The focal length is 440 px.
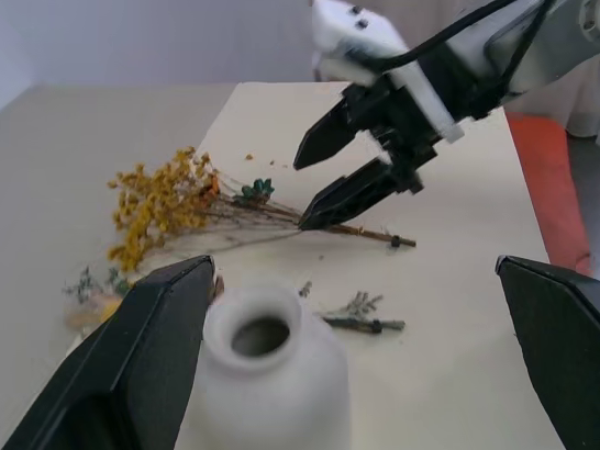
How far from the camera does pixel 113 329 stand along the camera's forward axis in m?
0.068

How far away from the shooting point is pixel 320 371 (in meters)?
0.199

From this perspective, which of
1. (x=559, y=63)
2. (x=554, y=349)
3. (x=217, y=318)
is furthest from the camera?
(x=559, y=63)

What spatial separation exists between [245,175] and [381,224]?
0.178 meters

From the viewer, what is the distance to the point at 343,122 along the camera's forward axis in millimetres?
341

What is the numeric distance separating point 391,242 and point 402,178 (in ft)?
0.368

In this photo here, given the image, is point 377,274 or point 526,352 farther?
point 377,274

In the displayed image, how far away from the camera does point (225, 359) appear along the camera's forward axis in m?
0.185

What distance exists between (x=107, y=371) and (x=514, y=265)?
0.264 ft

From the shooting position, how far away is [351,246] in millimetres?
404

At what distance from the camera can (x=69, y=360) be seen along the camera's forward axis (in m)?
0.064

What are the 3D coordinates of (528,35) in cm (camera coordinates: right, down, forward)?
(12.5, -10.4, 23.4)

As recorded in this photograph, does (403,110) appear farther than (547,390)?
Yes

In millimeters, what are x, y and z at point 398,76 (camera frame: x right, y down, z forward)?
(59, -89, 258)

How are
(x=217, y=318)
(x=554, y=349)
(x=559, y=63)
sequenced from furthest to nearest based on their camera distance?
(x=559, y=63) → (x=217, y=318) → (x=554, y=349)

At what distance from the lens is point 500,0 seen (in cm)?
22.7

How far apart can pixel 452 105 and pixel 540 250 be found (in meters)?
0.183

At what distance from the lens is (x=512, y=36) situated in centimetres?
23.9

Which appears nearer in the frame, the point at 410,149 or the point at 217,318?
the point at 217,318

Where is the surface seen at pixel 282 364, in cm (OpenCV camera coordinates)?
(-0.7, 6.2, 19.1)

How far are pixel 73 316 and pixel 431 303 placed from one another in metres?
0.306

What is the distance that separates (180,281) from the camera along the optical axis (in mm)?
83

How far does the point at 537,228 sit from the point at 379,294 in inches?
6.46
